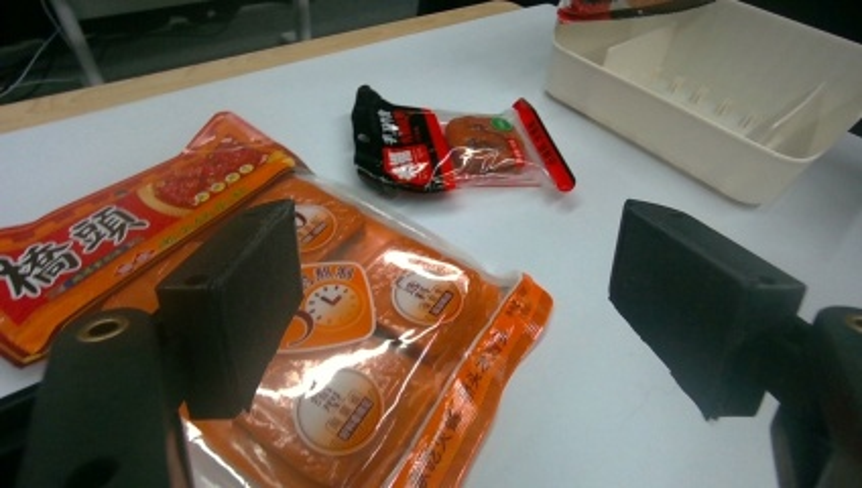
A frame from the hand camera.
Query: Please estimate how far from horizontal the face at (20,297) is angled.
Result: 1°.
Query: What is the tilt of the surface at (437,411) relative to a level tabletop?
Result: 14°.
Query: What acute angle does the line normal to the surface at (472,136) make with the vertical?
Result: 4°.
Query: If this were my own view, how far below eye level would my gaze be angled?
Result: 47°.
